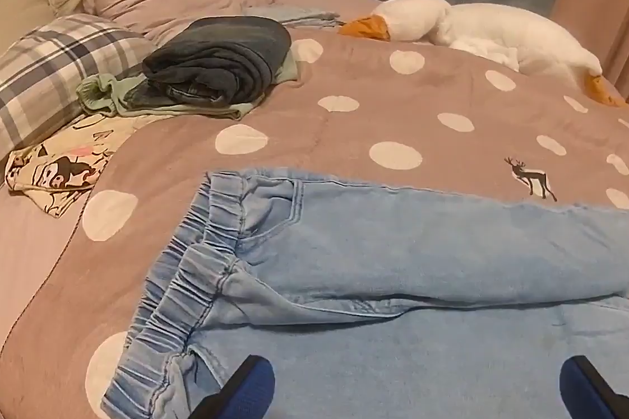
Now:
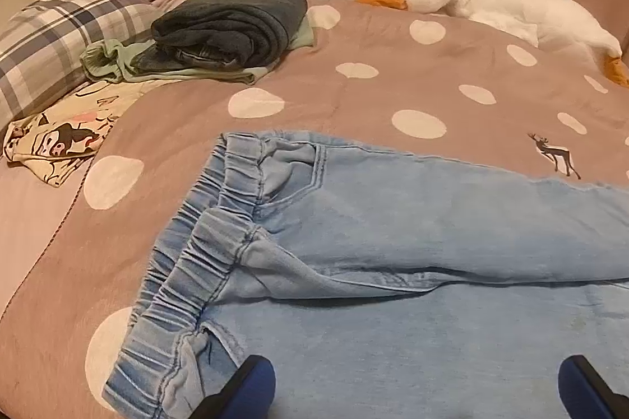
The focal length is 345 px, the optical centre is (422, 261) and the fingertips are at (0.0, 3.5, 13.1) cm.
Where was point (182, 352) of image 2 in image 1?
[171, 370]
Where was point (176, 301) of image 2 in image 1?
[166, 326]
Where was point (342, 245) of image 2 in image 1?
[316, 275]
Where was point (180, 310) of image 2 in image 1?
[169, 334]
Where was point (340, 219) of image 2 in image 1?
[314, 251]
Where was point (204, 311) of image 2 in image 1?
[191, 335]
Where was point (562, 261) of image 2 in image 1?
[533, 284]
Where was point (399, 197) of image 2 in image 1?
[372, 228]
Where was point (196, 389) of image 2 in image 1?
[183, 403]
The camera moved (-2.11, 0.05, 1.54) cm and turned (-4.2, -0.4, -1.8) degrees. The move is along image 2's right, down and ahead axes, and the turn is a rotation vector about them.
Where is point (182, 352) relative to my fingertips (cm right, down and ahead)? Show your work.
Match in image 1: (171, 370)
Lens distortion: too large to triangulate
Estimated depth ≈ 13.0 cm
Right of the camera ≈ -11.3 cm
Down from the camera ≈ 4.3 cm
From the fingertips = (right, down, depth) - fingertips = (-11.3, 4.3, 13.0) - (0.0, 3.5, 13.1) = (-11.3, 0.8, -0.1) cm
Between the fingers? no
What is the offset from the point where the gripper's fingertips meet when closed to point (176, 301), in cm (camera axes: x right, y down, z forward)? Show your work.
Match in image 1: (166, 326)
Lens distortion: too large to triangulate
Estimated depth ≈ 14.9 cm
Right of the camera ≈ -13.1 cm
Down from the camera ≈ 2.1 cm
From the fingertips = (right, down, depth) - fingertips = (-13.1, 2.1, 14.9) - (0.0, 3.5, 13.1) = (-13.1, -1.4, 1.8) cm
Between the fingers? no
